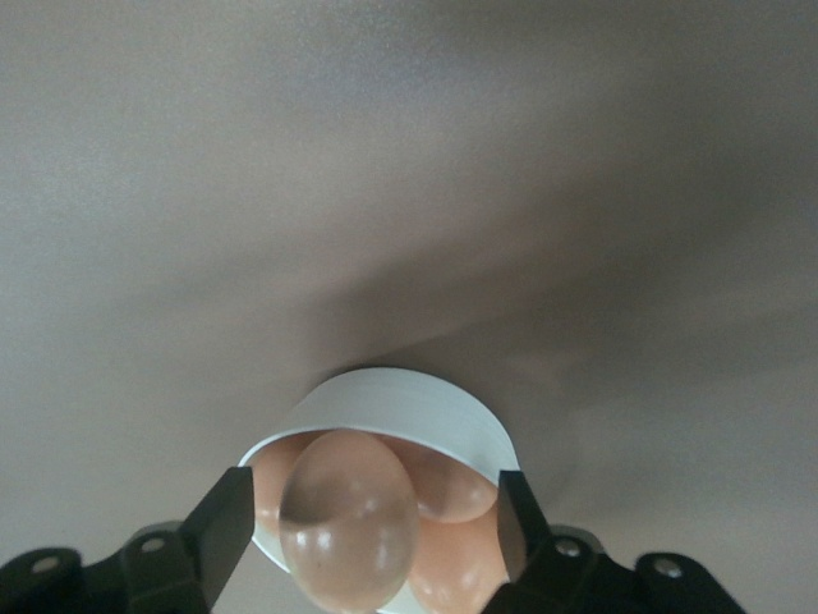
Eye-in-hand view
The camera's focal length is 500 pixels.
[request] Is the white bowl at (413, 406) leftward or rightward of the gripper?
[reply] Going by the photo, right.
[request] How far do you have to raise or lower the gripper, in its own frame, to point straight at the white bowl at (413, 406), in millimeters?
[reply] You'd move 26 mm up.
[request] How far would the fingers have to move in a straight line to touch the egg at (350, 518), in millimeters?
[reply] Looks like 29 mm.
